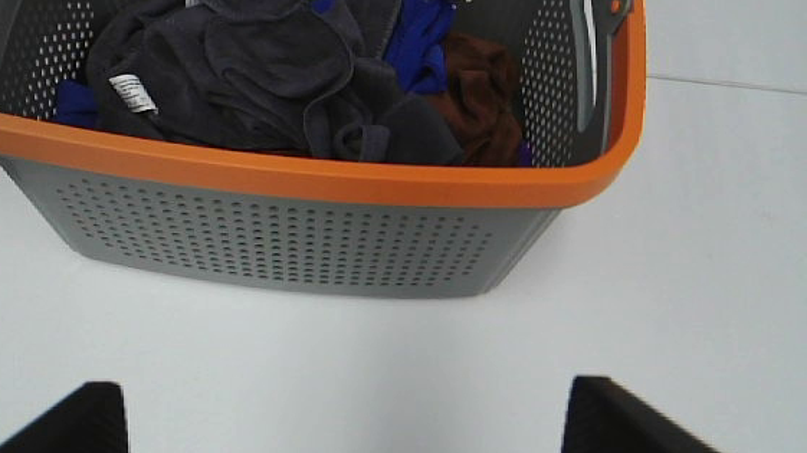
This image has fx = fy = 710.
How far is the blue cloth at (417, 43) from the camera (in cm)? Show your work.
Physical span ≈ 4.2 cm
Edges: (390, 40), (443, 46)
Span in the image = √((443 − 390)² + (46 − 40)²) = 53 px
Depth = focal length × physical span ÷ span in the image = 710 × 4.2 ÷ 53 = 56.3 cm
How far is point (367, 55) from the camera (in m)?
0.518
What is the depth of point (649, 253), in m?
0.545
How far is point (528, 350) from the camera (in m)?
0.506
